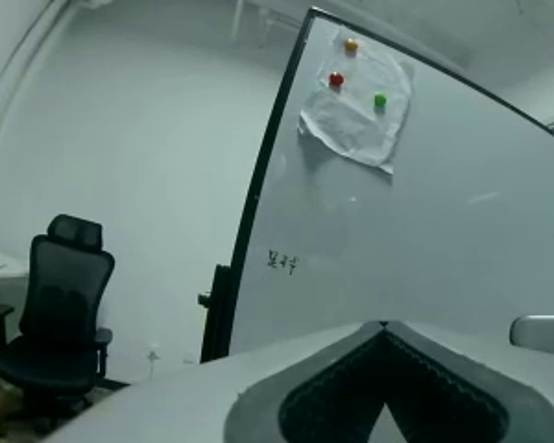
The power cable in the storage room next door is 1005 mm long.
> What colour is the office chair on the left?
The office chair is black.
> the depth at the whiteboard at (427, 251)?
49.2 cm
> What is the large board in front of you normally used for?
Writing and drawing with markers
> Is the camera more than 80 cm away from the spot at (425, 6)? True or false?
True
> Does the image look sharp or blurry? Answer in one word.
Blurry
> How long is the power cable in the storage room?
The power cable in the storage room is 1005 mm long.
